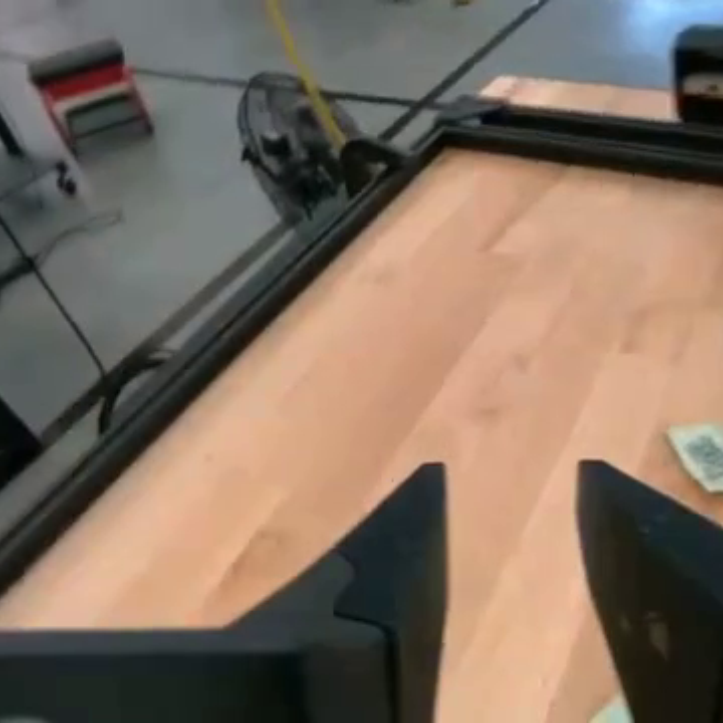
Relative to the end effector, the packet falls on the right.
Looking down the gripper's axis, the fingertips are behind the packet by 9.6 inches.
